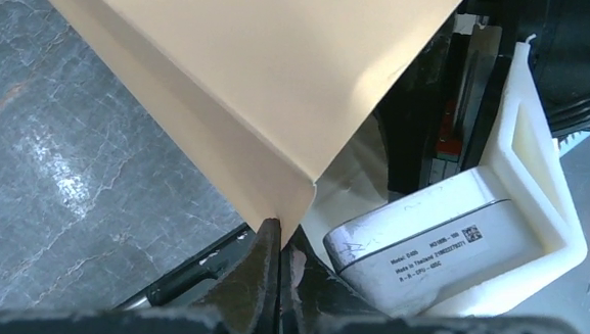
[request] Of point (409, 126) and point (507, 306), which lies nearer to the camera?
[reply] Point (507, 306).
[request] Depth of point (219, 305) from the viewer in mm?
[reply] 75 mm.
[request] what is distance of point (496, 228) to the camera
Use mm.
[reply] 94 mm.
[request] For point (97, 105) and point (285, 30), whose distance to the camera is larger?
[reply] Point (97, 105).
